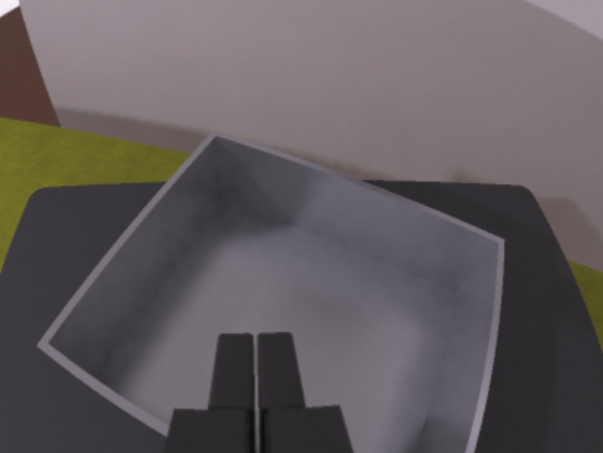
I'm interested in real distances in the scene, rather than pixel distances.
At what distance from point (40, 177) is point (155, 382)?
260mm

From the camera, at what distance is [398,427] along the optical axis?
0.224m

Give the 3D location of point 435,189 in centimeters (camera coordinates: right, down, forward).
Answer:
(14.1, -3.8, 37.2)

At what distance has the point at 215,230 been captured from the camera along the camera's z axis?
0.305m

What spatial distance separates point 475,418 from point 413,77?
0.567 m

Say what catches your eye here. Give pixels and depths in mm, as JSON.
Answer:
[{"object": "bin", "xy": [313, 275], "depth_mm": 290}]

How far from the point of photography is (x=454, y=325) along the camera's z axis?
26.3cm

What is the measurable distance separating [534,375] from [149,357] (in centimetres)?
30.7

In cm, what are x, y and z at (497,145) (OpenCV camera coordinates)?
(38.3, -15.4, 64.5)

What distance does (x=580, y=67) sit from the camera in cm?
47.2

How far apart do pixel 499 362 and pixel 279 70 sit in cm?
58.7

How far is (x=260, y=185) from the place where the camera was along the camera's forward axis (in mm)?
294

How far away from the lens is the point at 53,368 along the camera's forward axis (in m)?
0.215

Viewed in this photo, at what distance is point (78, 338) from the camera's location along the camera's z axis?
0.186 m

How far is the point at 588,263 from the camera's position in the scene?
0.796 m
